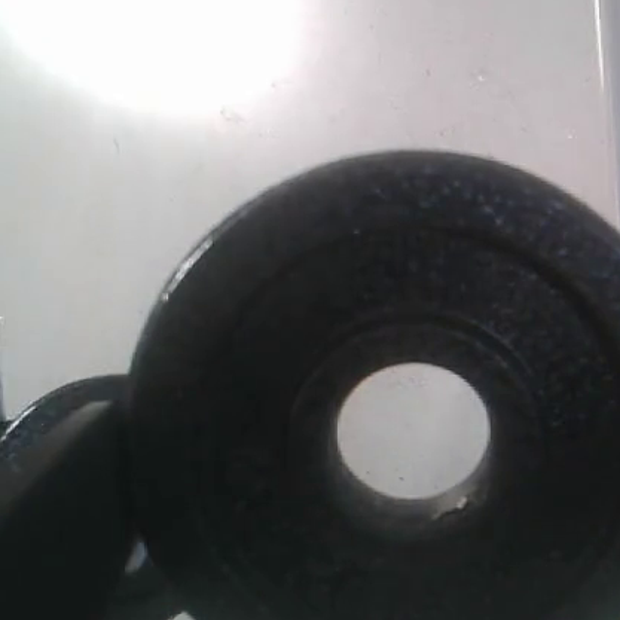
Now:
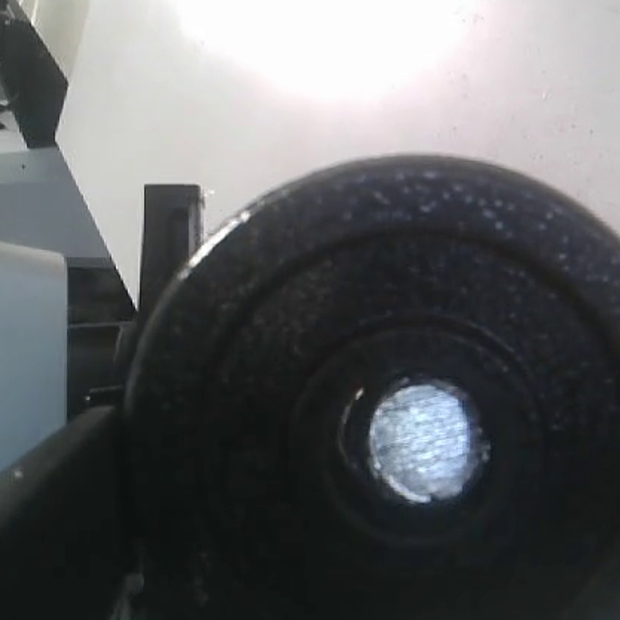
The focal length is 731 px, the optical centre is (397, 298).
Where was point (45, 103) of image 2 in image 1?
out of view
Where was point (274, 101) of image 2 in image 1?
[77, 194]
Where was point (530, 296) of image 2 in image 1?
moved
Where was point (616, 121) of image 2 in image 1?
hidden
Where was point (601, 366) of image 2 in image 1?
moved
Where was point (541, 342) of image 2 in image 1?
moved
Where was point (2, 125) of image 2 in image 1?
out of view
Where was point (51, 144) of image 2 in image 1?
out of view
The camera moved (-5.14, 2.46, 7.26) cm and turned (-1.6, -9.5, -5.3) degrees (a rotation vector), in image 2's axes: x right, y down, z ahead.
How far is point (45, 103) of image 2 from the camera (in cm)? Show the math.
In image 1: out of view, so can't triangulate
Estimated depth ≈ 117.7 cm
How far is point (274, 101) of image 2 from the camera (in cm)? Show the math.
In image 1: (77, 194)
Lens distortion: small
With the camera's turn undone = (77, 194) rotated by (1.6, 9.5, 5.3) degrees = (223, 157)
Parallax in y = 157 − 101 = 56 px
Pixels from centre = 157 − 298 = -141 px
Depth = (focal length × move down − pixels from centre × move ahead) ÷ parallax = (731 × 2.46 − (-141) × 7.26) ÷ 56 = (1798.26 − (-1023.66)) ÷ 56 = 2821.92 ÷ 56 = 50.4 cm
